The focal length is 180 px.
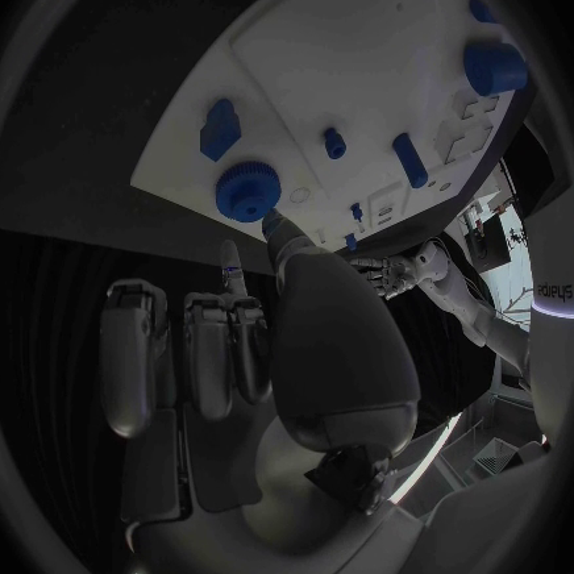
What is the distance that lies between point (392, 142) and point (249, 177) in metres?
0.12

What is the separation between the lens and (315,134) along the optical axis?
0.10 meters

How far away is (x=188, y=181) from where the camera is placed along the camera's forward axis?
0.395 ft

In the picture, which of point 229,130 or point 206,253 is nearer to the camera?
point 229,130

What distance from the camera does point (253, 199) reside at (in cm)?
13.6

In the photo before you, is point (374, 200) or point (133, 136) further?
point (374, 200)

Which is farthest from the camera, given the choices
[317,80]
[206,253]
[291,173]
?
[206,253]

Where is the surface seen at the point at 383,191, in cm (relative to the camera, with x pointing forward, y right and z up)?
(20.8, 13.4, 10.2)

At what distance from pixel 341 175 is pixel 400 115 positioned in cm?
6.8

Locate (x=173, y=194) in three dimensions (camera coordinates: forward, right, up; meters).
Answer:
(0.125, -0.099, 0.065)

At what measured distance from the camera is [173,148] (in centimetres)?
8.9

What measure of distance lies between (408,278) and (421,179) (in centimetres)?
38.5

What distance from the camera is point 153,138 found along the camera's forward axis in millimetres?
77

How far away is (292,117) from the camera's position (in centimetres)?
8.7

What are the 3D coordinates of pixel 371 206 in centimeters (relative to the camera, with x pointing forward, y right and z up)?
(23.0, 12.5, 9.2)

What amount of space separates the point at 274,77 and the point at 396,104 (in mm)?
88

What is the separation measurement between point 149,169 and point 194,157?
3.7 cm

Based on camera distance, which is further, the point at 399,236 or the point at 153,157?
the point at 399,236

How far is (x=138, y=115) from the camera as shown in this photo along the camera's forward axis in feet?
0.21

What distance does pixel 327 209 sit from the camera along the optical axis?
22.9 centimetres

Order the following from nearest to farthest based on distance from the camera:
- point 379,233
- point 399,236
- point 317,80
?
point 317,80 → point 379,233 → point 399,236

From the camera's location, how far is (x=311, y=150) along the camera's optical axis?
114mm

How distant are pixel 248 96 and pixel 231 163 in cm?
4.9
